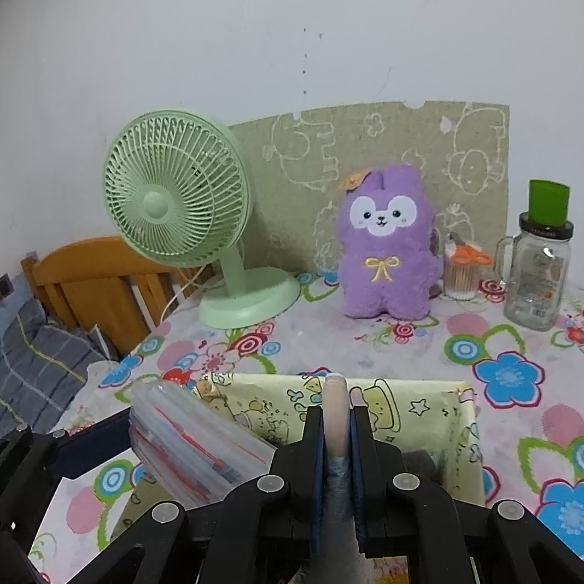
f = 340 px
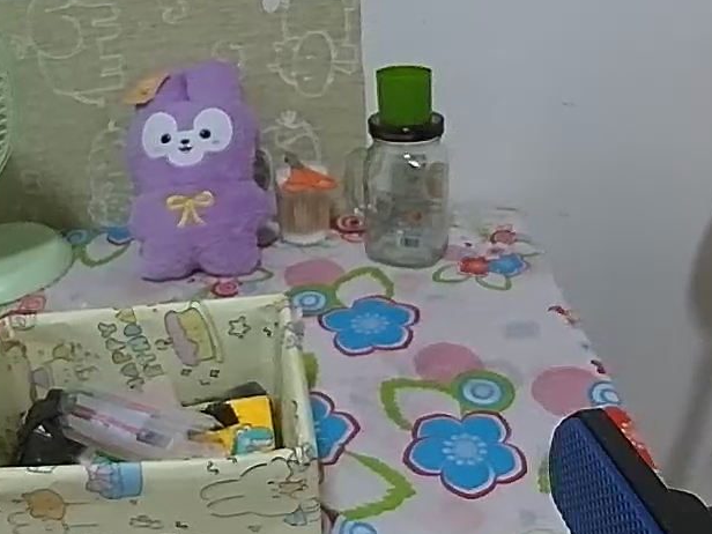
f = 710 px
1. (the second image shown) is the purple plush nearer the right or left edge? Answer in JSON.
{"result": "left"}
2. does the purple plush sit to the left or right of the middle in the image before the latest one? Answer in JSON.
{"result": "right"}
